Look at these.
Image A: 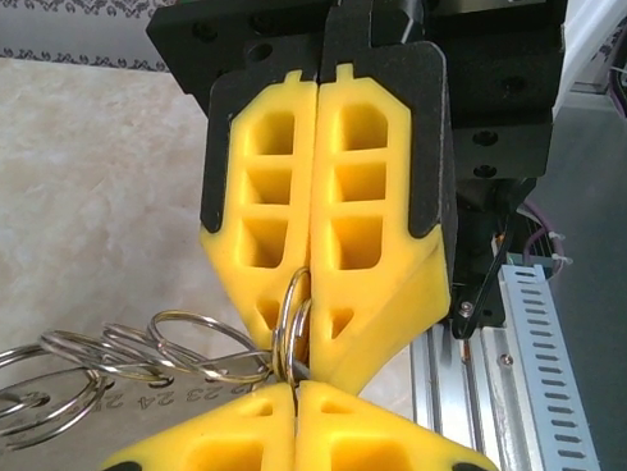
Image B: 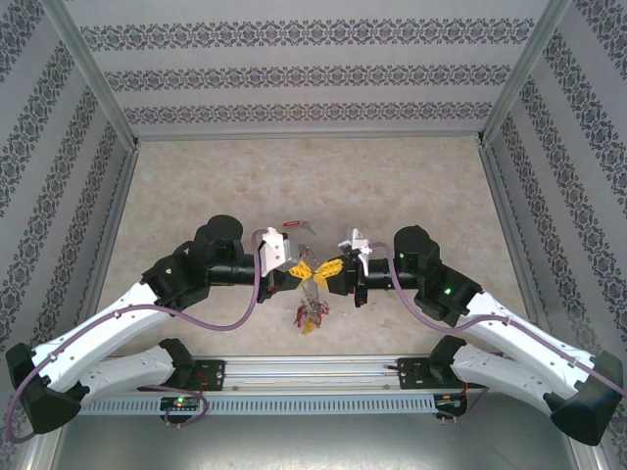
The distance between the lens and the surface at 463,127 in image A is 14 cm.
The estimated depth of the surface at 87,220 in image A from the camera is 48 cm.
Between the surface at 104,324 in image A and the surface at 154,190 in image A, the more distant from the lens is the surface at 154,190 in image A.
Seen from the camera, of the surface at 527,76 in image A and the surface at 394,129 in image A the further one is the surface at 527,76 in image A.
